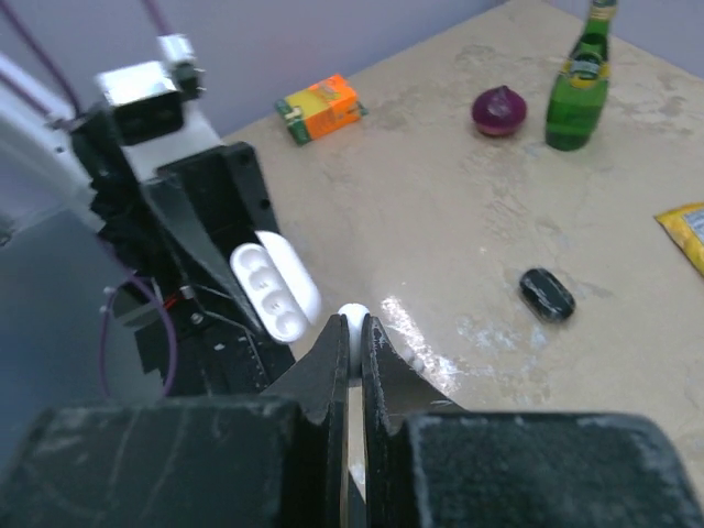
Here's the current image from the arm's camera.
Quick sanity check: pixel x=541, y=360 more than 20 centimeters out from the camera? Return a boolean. true
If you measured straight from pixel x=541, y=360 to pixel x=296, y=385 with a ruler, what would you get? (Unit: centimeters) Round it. The distance is about 42 centimeters.
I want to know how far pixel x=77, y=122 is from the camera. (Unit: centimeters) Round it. The depth is 32 centimeters.
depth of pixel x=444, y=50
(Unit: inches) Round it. About 31 inches.
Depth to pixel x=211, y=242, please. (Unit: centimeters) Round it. It's roughly 27 centimeters from the lens.
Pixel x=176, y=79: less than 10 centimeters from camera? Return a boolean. false
